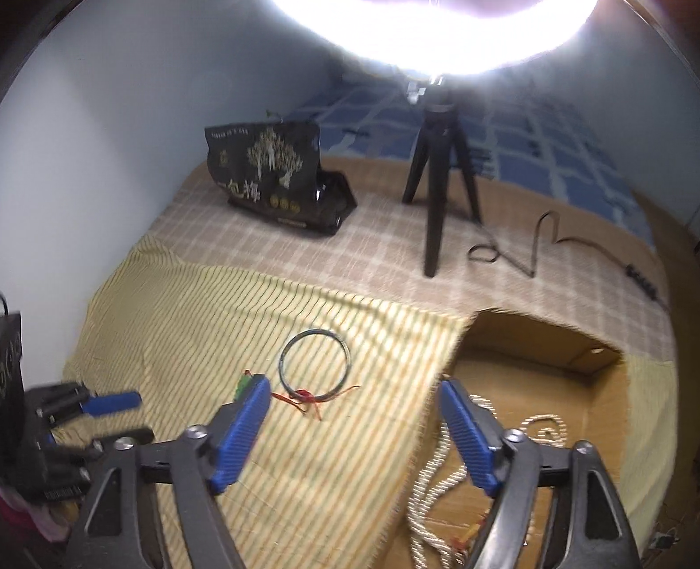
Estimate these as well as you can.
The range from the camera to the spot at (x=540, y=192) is 37.2 centimetres.
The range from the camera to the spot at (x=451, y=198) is 36.2 centimetres.
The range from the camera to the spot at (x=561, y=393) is 18.4 centimetres.
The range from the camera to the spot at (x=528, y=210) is 33.1 centimetres.
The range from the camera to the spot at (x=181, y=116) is 44.0 centimetres.
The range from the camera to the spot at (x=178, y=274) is 35.0 centimetres.
